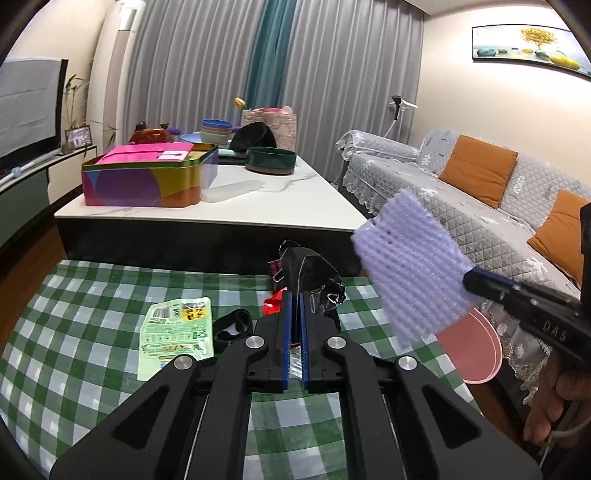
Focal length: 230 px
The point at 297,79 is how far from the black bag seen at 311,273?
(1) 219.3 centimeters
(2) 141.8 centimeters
1
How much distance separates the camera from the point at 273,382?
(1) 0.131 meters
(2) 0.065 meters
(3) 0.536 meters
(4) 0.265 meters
2
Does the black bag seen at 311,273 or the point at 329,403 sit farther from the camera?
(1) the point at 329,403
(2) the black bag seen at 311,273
1
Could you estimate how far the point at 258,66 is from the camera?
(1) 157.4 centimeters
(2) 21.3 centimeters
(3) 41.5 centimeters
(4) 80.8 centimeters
1
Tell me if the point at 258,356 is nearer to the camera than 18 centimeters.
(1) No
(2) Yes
2
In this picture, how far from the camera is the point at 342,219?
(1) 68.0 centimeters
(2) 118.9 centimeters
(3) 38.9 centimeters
3
